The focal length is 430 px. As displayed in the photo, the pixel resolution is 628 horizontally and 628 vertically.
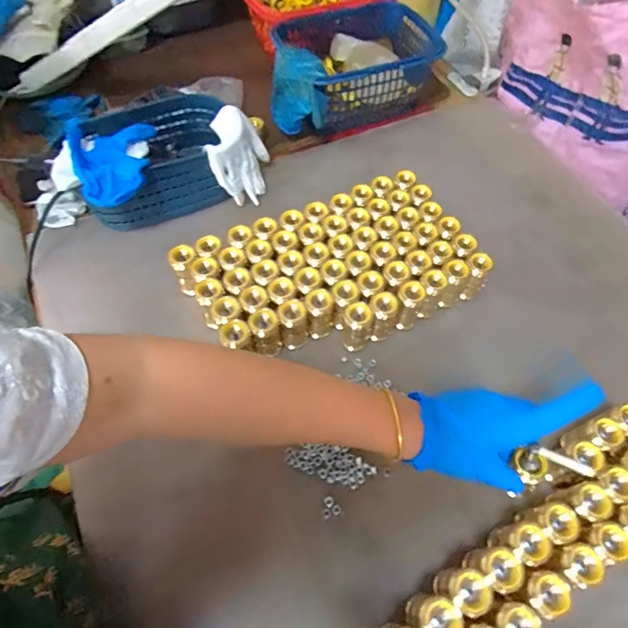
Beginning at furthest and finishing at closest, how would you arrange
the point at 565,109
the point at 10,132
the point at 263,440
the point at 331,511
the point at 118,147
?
the point at 10,132 → the point at 565,109 → the point at 118,147 → the point at 331,511 → the point at 263,440

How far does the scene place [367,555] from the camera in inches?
15.92

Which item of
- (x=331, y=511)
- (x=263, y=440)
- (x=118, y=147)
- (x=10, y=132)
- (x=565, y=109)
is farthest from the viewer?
(x=10, y=132)

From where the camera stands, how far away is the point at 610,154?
63.1cm

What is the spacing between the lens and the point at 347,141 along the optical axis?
0.691 meters

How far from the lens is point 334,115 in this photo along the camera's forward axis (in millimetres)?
651

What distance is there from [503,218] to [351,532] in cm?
49.6

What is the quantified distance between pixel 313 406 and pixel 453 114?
23.38 inches

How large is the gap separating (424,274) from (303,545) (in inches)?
12.16

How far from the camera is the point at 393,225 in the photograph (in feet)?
1.716

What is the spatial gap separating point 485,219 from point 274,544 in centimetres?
52.9

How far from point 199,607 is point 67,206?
52.4 centimetres

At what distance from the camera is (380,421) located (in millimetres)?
326

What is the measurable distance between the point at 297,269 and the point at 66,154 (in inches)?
12.54

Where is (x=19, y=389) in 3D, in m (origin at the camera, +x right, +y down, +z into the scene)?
(-0.148, 0.038, 0.227)

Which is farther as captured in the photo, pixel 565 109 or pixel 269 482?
pixel 565 109

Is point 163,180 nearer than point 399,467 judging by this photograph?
No

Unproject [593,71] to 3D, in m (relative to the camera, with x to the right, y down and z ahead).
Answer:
(0.388, -0.335, 0.567)

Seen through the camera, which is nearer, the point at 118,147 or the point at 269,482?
the point at 269,482

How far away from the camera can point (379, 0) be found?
663 millimetres

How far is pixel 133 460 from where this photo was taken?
1.373 feet

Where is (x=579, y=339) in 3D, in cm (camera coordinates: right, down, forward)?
(35.5, 3.4, 55.5)

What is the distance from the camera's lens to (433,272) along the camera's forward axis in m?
0.487
